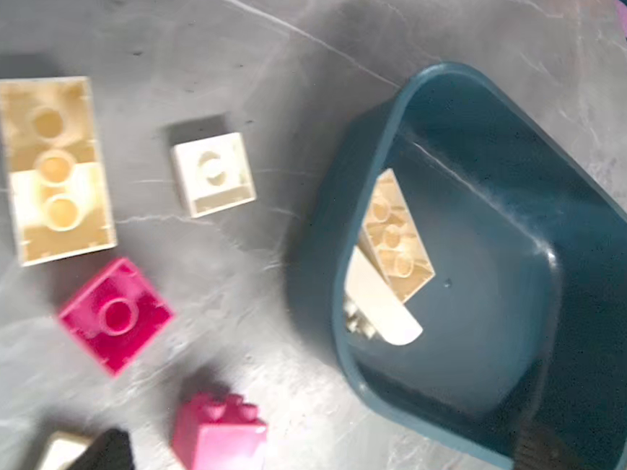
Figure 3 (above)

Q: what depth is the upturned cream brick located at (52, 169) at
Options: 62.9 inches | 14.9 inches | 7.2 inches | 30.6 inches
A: 7.2 inches
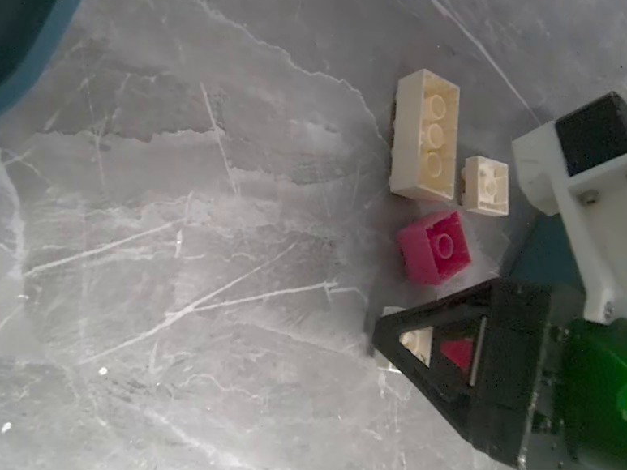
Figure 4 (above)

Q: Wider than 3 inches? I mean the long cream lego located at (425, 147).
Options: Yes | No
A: No
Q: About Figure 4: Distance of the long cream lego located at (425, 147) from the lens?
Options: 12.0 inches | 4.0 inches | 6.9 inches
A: 12.0 inches
